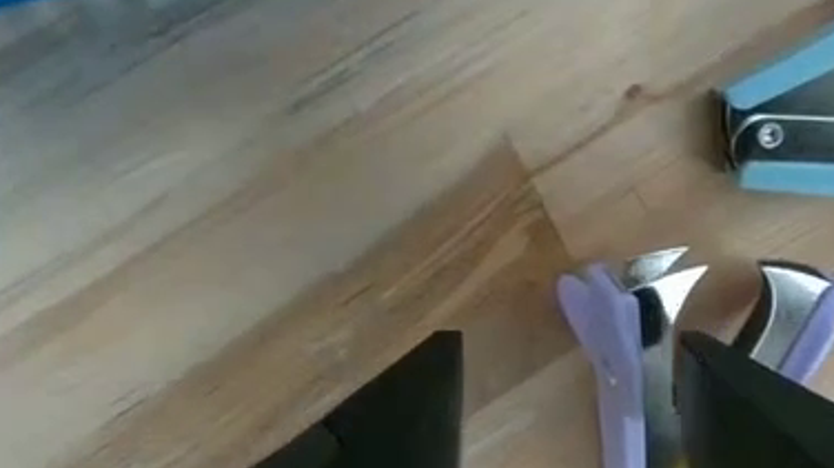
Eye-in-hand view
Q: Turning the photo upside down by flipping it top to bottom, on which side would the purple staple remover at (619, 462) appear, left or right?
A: right
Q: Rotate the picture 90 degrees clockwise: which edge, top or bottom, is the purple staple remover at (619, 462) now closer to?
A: bottom
